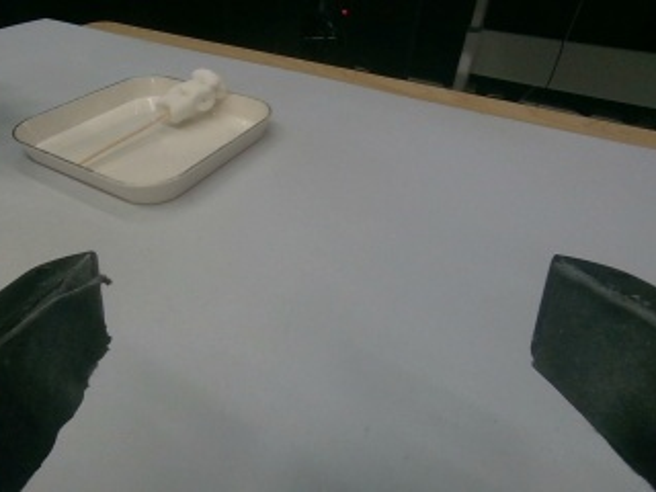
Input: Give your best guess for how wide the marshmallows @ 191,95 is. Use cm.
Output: 2.9cm.
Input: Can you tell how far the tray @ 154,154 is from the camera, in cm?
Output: 32.4cm.
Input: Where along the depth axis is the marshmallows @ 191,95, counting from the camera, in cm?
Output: 36.0cm.
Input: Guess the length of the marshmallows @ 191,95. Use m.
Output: 0.059m.
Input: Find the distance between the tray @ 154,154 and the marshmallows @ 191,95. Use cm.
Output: 6.9cm.
